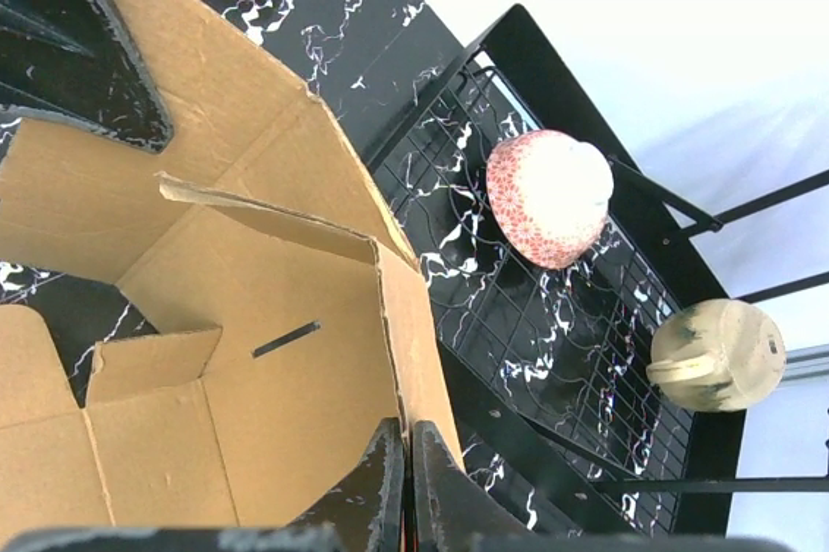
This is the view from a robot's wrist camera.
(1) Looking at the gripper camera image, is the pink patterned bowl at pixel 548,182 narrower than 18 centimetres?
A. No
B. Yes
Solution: B. Yes
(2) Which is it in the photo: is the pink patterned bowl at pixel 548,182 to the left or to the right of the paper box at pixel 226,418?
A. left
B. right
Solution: B. right
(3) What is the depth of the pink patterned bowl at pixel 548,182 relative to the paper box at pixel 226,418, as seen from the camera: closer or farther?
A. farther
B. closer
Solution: A. farther
